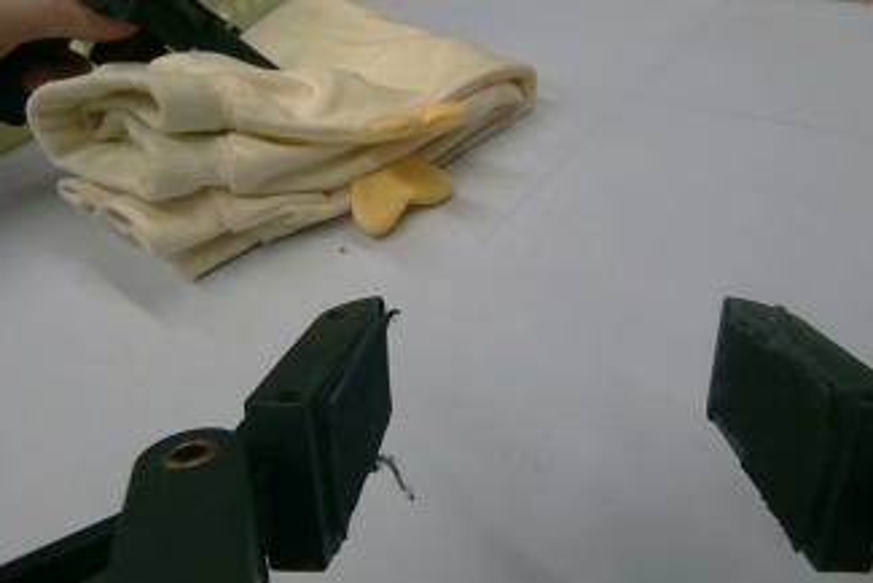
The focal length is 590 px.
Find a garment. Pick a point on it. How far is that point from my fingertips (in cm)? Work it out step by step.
Where the fingertips would meet: at (550, 356), depth ≈ 11.2 cm
Garment: at (286, 106), depth ≈ 24.6 cm
Forward = object depth - fingertip depth = 24.6 - 11.2 = 13.4 cm
Right of the fingertips ≈ -10.1 cm
Down from the fingertips ≈ -9.8 cm
Distance = √(forward² + right² + down²) = √(13.4² + (-10.1)² + (-9.8)²) = 19.4 cm
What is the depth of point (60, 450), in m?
0.199
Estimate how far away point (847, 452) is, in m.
0.072
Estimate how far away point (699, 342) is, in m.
0.197
